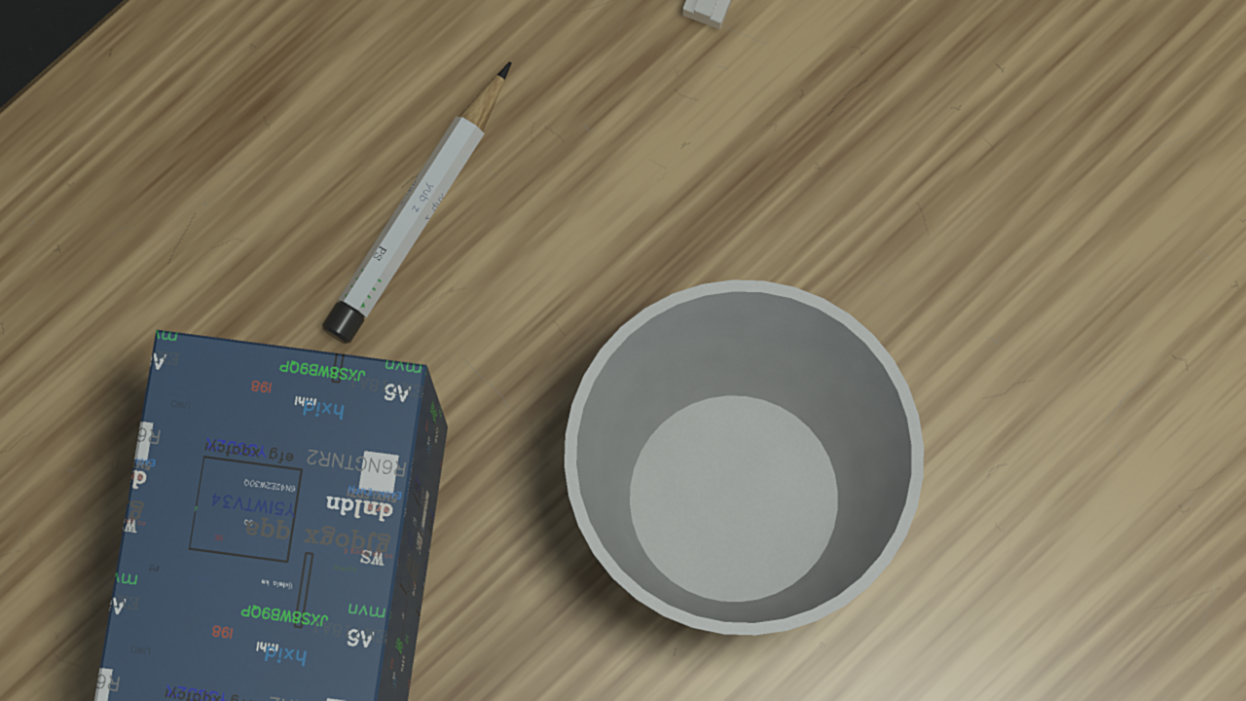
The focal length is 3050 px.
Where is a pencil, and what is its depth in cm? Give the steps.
Location: (412, 214)
Edge pixels: (333, 337), (510, 62)
Size in pixels = sqrt((510 - 333)**2 + (337 - 62)**2) = 327 px
Real size ~ 9.3 cm
Depth = focal length * real size / size in pixels = 3050 * 9.3 / 327 = 86.7 cm
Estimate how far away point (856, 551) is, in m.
0.796
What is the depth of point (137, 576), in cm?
74.7
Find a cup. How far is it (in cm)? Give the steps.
Location: (744, 457)
Edge pixels: (565, 457), (923, 457)
Size in pixels = 923 - 565 = 358 px
Real size ~ 9.0 cm
Depth = focal length * real size / size in pixels = 3050 * 9.0 / 358 = 76.7 cm
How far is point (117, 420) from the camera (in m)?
0.850
